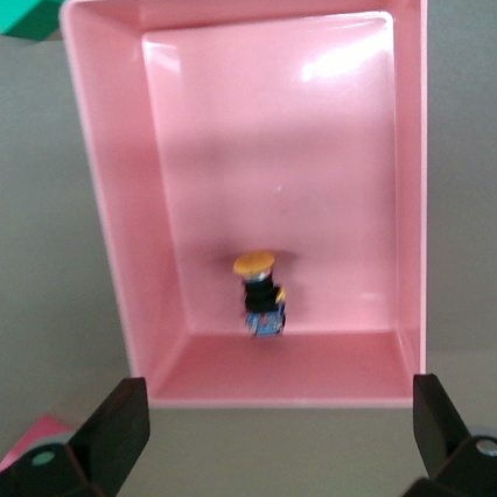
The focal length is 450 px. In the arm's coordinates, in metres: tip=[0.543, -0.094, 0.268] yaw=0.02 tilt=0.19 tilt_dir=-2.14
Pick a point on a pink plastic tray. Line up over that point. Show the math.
Pink plastic tray: pixel (254, 120)
Going straight down, the gripper lands at: (325, 204)
Gap right in the image ≈ -0.063 m
Gap up in the image ≈ 0.078 m
Image right, in the arm's axes = (cos(yaw), sin(yaw)) = (cos(0.02), sin(0.02)) = (1.000, 0.020)
Image up, in the arm's axes = (-sin(yaw), cos(yaw)) = (-0.020, 1.000)
Move = gap right × image right + gap up × image up = -0.063 × (1.000, 0.020) + 0.078 × (-0.020, 1.000) = (-0.065, 0.077) m
Goal = tip + move = (0.543, -0.094) + (-0.065, 0.077) = (0.478, -0.017) m
Length of the move = √((-0.065)² + 0.077²) = 0.101 m
Lined up before moving (within 0.02 m)? 0.101 ≥ 0.02, so no
